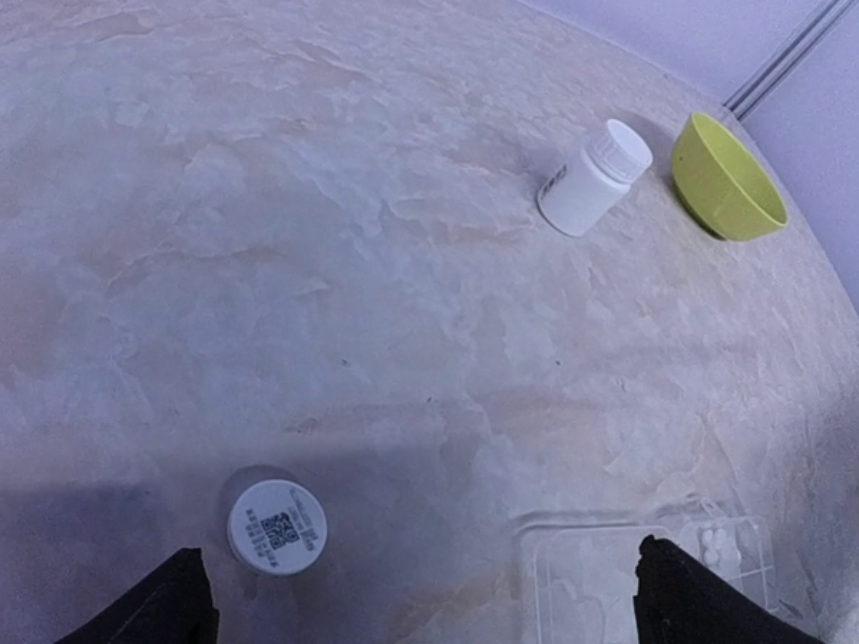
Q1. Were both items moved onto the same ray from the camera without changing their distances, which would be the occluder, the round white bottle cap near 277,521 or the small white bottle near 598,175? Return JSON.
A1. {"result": "the round white bottle cap"}

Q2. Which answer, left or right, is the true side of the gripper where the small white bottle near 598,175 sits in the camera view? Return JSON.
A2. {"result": "right"}

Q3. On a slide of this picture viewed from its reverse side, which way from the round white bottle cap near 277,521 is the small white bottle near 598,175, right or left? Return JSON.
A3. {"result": "left"}

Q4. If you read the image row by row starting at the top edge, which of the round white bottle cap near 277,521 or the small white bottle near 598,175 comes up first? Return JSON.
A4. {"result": "the small white bottle"}

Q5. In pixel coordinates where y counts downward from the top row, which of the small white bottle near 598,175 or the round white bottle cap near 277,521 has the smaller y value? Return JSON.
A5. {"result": "the small white bottle"}

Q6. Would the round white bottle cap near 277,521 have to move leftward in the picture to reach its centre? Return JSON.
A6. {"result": "no"}

